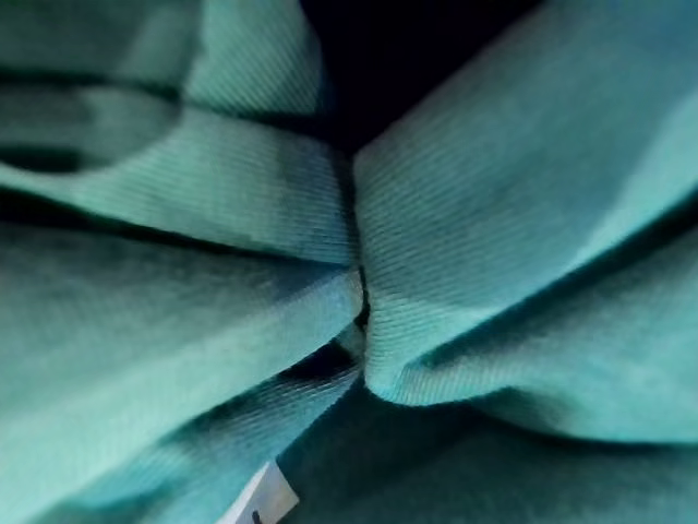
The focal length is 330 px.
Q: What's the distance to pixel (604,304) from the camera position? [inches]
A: roughly 2.2 inches
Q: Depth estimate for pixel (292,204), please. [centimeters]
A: roughly 6.0 centimeters
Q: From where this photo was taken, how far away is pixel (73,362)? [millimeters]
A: roughly 48 millimeters
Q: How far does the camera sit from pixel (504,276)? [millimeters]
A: roughly 55 millimeters
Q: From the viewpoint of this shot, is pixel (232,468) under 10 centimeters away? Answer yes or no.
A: yes
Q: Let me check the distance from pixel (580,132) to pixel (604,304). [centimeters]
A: roughly 2.8 centimeters
